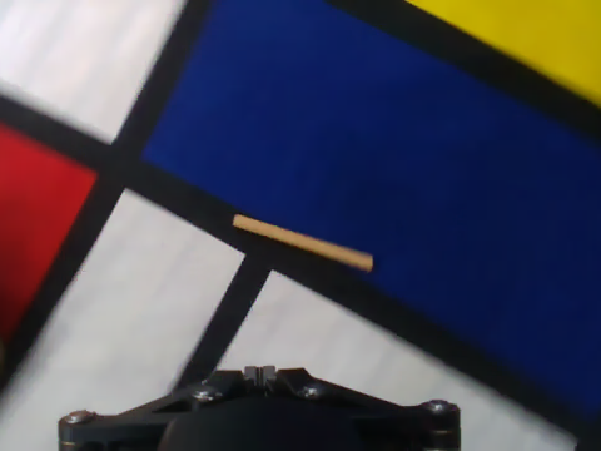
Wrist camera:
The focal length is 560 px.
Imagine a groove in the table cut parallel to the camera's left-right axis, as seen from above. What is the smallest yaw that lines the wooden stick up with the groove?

About 19°.

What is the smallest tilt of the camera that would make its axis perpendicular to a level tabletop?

About 3°.

